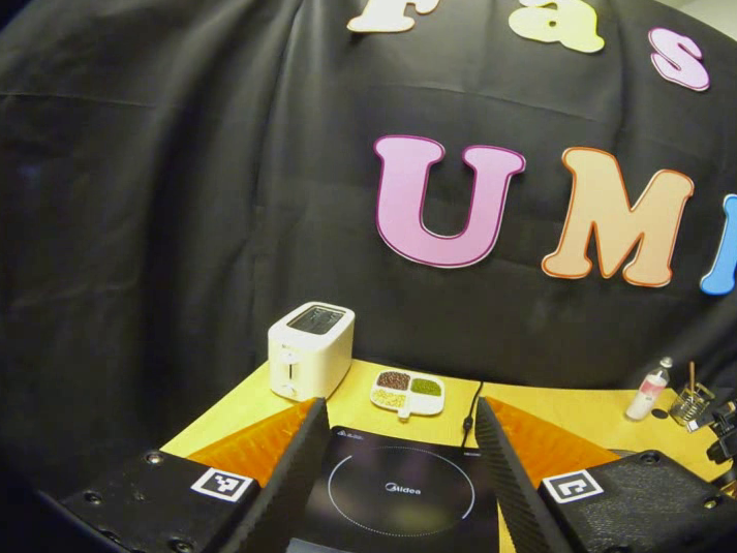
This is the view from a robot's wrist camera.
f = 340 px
- When you look at this photo, can you tell me which of the two, pixel (345, 272) or pixel (553, 284), is positioned farther away from the camera that took it?
= pixel (345, 272)
- Checking: how far is the white toaster at (308, 348) from my camera right now, in inches? Leave out the unit.
= 22
- camera to the yellow table at (570, 413) distance pls
Give it in inches. Leave out the unit.
= 23
